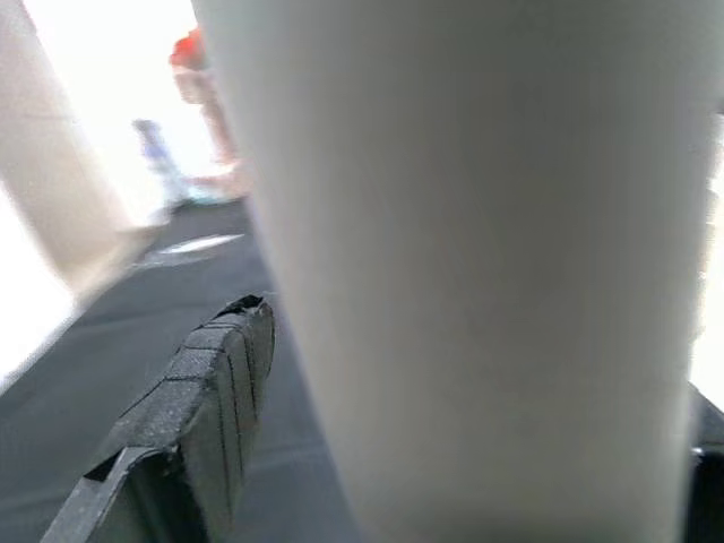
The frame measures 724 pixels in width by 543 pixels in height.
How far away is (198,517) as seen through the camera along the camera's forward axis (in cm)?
6.3

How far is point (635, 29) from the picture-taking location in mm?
35

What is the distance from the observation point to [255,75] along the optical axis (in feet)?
0.123

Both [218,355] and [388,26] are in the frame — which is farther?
[218,355]

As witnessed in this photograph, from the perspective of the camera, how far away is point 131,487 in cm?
5.6

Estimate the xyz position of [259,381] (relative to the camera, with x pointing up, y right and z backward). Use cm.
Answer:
(-2.2, -1.9, -8.5)

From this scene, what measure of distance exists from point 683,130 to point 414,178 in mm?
27

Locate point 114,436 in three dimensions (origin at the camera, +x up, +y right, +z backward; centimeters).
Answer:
(-2.3, -3.3, -6.1)

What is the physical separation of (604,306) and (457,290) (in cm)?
1.8

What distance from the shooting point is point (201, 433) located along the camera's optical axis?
0.064 metres

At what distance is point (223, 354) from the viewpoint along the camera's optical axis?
0.245 ft

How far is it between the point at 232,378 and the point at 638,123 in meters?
0.065

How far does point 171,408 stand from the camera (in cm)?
6.3

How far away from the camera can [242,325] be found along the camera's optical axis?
0.278ft

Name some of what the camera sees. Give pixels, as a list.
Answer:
- leg (475, 250)

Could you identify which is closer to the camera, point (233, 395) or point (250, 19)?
point (250, 19)
